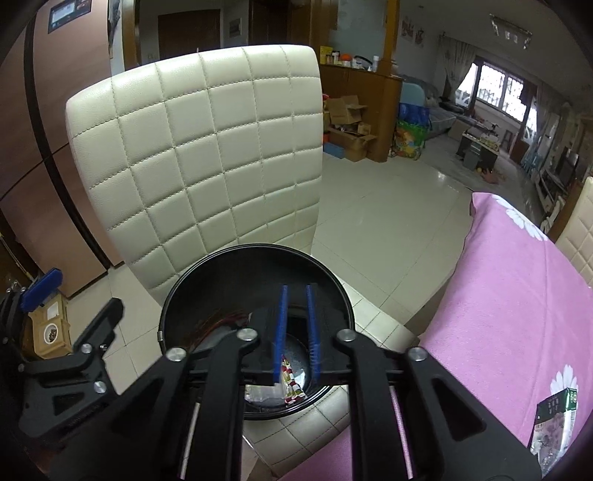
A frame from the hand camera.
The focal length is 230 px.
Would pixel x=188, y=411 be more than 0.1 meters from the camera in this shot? no
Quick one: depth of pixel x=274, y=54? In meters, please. In this image, the depth of pixel x=274, y=54 is roughly 0.260 meters.
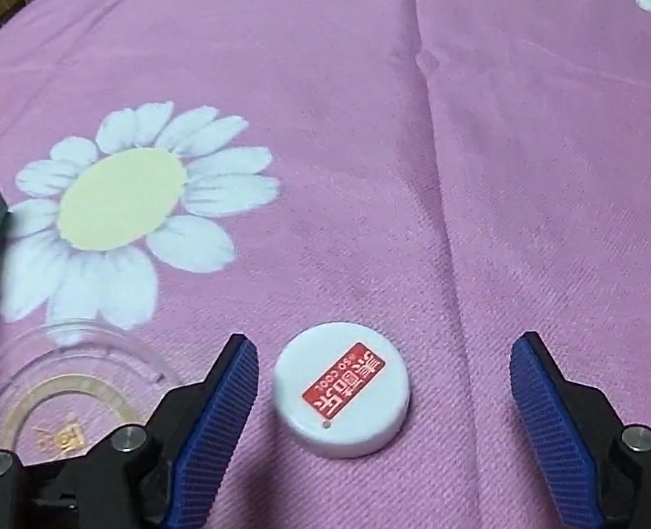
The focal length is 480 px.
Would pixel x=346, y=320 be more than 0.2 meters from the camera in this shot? no
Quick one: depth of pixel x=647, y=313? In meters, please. In this image, the depth of pixel x=647, y=313 is roughly 0.150 meters.
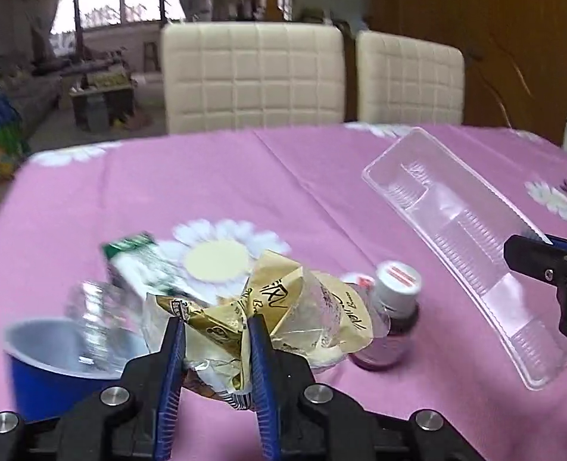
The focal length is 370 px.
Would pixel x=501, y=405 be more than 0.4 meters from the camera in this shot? no
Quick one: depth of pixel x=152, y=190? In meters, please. In this image, the depth of pixel x=152, y=190 is roughly 0.424 meters.
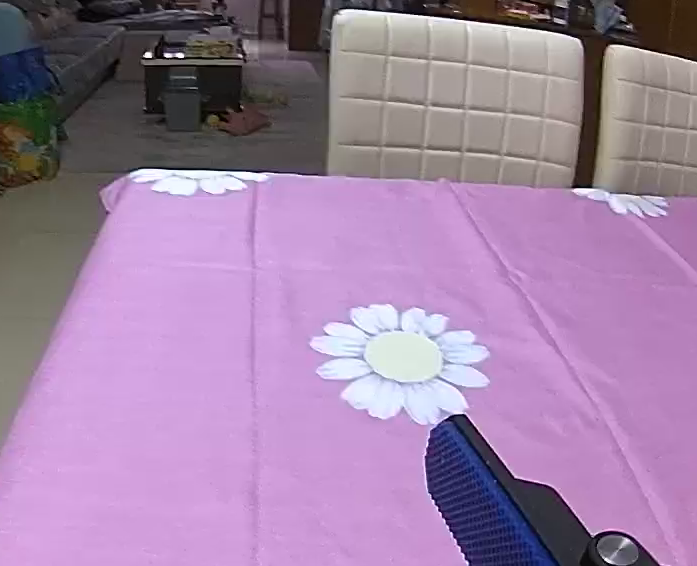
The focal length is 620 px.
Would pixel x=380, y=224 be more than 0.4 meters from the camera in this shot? yes
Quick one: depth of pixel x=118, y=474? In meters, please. In this image, the depth of pixel x=118, y=474 is roughly 0.324 meters.
